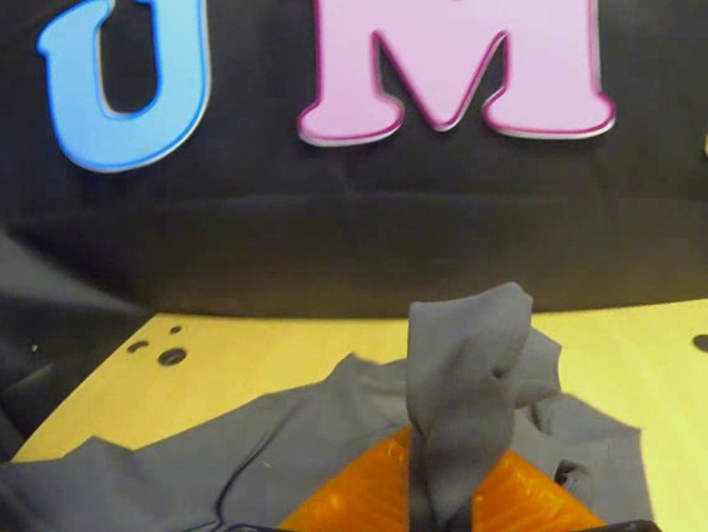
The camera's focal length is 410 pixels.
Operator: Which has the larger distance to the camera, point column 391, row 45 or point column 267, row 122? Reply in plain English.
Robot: The farther one is point column 267, row 122.
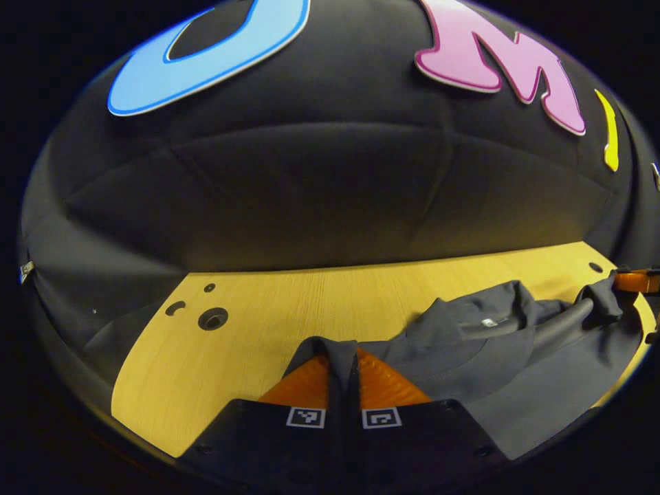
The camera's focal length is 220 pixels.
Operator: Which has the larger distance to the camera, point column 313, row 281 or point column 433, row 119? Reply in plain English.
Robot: The farther one is point column 313, row 281.
